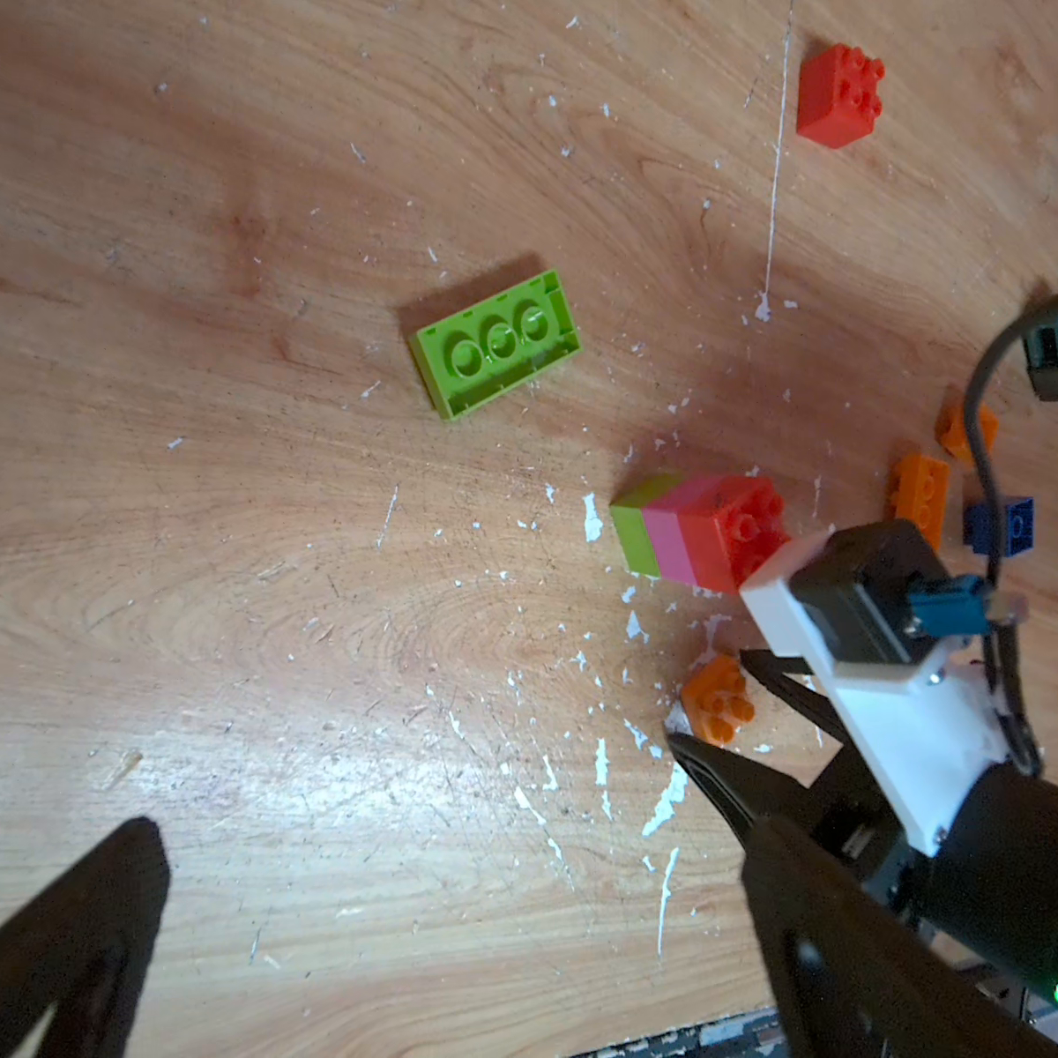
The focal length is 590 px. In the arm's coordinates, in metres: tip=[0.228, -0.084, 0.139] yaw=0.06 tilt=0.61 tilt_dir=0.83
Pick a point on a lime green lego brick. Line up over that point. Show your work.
Lime green lego brick: pixel (497, 343)
Spot straight below the gripper: (291, 647)
Gap right in the image ≈ 0.077 m
Gap up in the image ≈ 0.103 m
Image right, in the arm's axes = (cos(yaw), sin(yaw)) = (cos(0.06), sin(0.06)) = (0.998, 0.060)
Image up, in the arm's axes = (-sin(yaw), cos(yaw)) = (-0.060, 0.998)
Move = gap right × image right + gap up × image up = 0.077 × (0.998, 0.060) + 0.103 × (-0.060, 0.998) = (0.071, 0.107) m
Target = tip + move = (0.228, -0.084) + (0.071, 0.107) = (0.299, 0.023) m
Length of the move = √(0.071² + 0.107²) = 0.128 m
Already lined up (within 0.02 m)? 0.128 ≥ 0.02, so no
